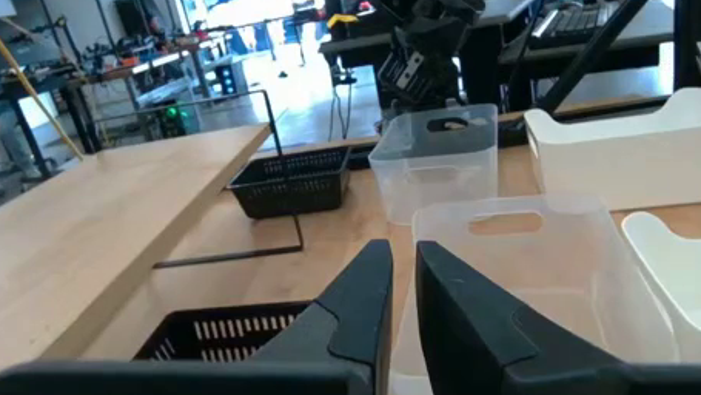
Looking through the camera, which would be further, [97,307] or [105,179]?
[105,179]

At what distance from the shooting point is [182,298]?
524 mm

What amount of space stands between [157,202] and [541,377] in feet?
1.078

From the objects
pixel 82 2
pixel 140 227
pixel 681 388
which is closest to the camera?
pixel 681 388

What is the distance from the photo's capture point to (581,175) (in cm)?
49.4

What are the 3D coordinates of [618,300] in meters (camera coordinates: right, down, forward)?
(0.180, 0.068, 0.333)

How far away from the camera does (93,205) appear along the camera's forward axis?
0.374m

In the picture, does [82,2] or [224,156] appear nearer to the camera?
[224,156]

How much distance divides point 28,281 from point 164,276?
31.9 centimetres

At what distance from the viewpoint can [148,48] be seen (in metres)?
3.758

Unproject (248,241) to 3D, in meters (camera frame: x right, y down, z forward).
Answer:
(-0.126, 0.054, 0.622)

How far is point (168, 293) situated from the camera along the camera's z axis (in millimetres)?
541

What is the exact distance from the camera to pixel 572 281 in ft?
1.360

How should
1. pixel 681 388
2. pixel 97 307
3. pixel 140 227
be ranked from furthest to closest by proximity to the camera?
pixel 140 227 → pixel 97 307 → pixel 681 388

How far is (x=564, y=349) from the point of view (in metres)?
0.062

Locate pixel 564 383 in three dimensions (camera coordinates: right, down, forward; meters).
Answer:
(0.019, 0.017, 0.045)

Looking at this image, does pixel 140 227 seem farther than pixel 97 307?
Yes

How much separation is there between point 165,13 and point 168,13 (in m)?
0.029

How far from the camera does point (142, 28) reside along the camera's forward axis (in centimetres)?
393.7

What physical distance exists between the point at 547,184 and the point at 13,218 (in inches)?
18.91

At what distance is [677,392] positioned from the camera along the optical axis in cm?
3.5

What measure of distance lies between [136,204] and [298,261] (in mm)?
226

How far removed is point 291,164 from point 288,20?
336.7cm
